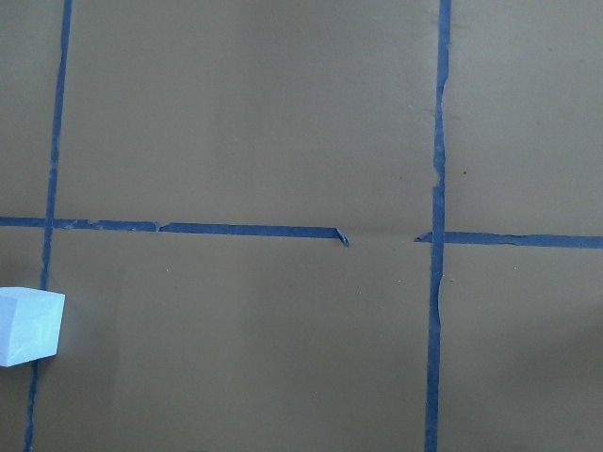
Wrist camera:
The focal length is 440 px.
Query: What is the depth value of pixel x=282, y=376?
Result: 39.7cm.
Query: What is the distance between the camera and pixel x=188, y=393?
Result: 41.3cm.
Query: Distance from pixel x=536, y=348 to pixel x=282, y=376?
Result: 21.8cm.
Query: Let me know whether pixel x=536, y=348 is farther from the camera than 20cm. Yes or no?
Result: Yes.
